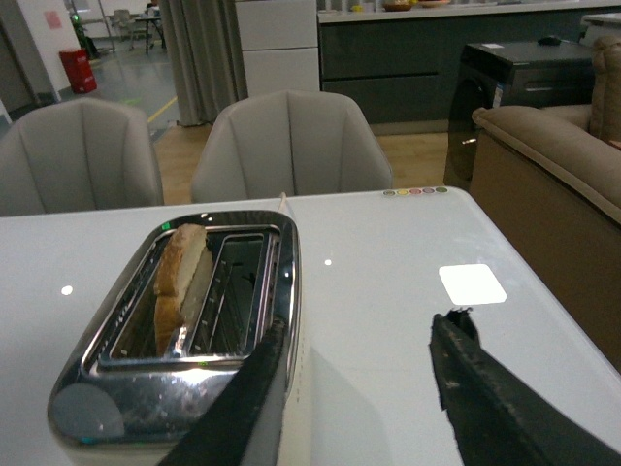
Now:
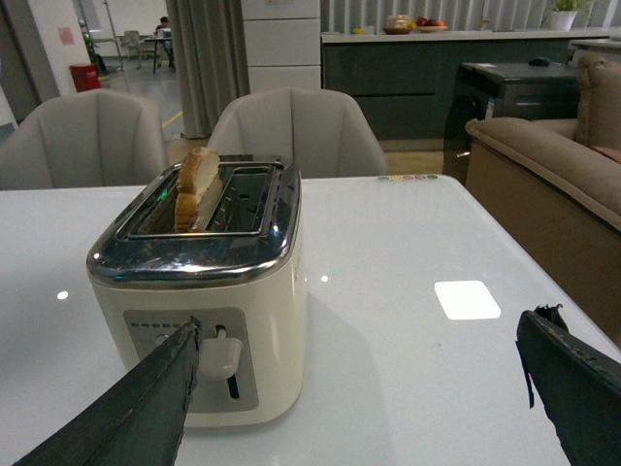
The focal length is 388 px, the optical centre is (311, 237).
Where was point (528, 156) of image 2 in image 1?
[539, 151]
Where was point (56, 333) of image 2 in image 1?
[41, 407]
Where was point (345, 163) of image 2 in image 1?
[348, 171]
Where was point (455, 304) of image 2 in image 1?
hidden
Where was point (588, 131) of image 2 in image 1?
[603, 119]
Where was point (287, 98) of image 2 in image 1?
[284, 103]
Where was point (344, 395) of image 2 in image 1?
out of view
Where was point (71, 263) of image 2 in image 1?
[58, 312]
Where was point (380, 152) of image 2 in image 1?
[384, 161]
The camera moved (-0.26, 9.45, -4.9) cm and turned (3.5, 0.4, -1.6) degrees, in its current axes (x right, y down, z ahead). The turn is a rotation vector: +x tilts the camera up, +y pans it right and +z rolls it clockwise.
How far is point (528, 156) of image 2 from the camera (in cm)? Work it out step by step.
In image 1: (539, 151)
Lens distortion: small
Without the rotation = (539, 151) rotated by (-3.5, -0.4, 1.6) degrees = (535, 182)
Disparity in y = 182 - 156 = 26 px
Pixels from centre = 182 - 237 = -55 px
Depth = (focal length × move down - pixels from centre × move ahead) / disparity = (388 × 9.45 - (-55) × (-4.9)) / 26 = (3666.6 - 269.5) / 26 = 3397.1 / 26 = 130.7 cm
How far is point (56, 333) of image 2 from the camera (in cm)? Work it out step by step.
In image 1: (41, 407)
Lens distortion: small
Without the rotation = (41, 407) rotated by (-3.5, -0.4, 1.6) degrees = (24, 429)
Disparity in y = 429 - 333 = 96 px
Pixels from centre = 429 - 237 = 192 px
Depth = (focal length × move down - pixels from centre × move ahead) / disparity = (388 × 9.45 - 192 × (-4.9)) / 96 = (3666.6 - (-940.8)) / 96 = 4607.4 / 96 = 48.0 cm
